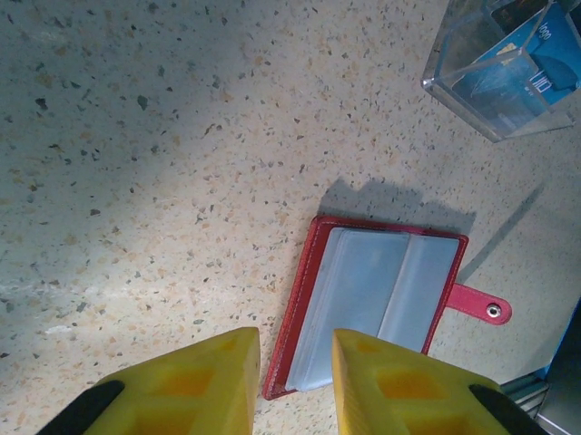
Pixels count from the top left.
Laterally, the red card holder located at column 491, row 308 lies away from the gripper tips by 15.2 centimeters right.
Only counting the approach direction, the red card holder located at column 491, row 308 is forward of the fingertip plane by 14.5 centimeters.
